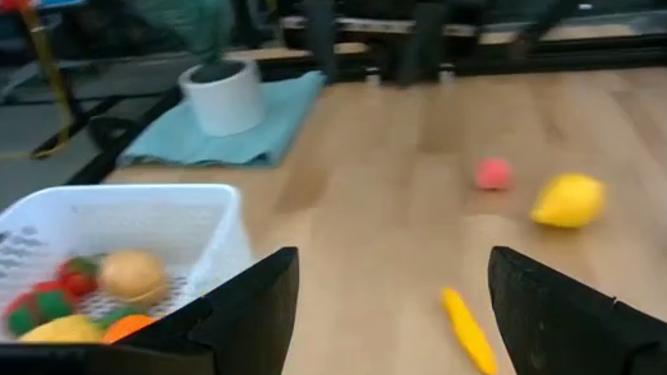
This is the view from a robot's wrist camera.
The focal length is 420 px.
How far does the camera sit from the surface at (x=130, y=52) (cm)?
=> The camera is 353.9 cm from the surface at (x=130, y=52).
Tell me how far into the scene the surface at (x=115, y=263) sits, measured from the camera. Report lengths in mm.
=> About 329 mm from the camera.
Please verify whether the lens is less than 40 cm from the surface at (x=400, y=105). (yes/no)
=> no
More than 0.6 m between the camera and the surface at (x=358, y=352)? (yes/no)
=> no
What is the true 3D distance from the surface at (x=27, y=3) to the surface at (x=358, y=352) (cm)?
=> About 234.9 cm, straight-line.
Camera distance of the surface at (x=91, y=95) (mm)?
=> The camera is 3119 mm from the surface at (x=91, y=95).
